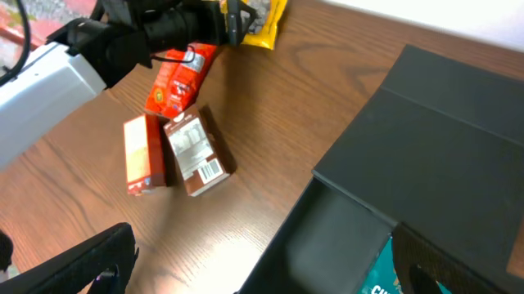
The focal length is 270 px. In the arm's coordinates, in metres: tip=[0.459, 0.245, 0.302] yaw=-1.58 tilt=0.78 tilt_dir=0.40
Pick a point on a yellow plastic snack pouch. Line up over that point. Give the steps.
Yellow plastic snack pouch: at (260, 36)
Going straight down, the gripper lands at: (340, 226)
Offset right in the image ≈ -0.111 m
Offset up in the image ≈ 0.323 m
Image right, in the arm's axes = (cos(yaw), sin(yaw)) = (cos(-1.58), sin(-1.58)) = (-0.009, -1.000)
Image up, in the arm's axes = (-sin(yaw), cos(yaw)) = (1.000, -0.009)
Move = offset right × image right + offset up × image up = -0.111 × (-0.009, -1.000) + 0.323 × (1.000, -0.009) = (0.324, 0.108) m
New position = tip + move = (0.459, 0.245) + (0.324, 0.108) = (0.783, 0.353) m
Length of the move = √(0.324² + 0.108²) = 0.342 m
Already lined up (within 0.02 m)? 0.342 ≥ 0.02, so no
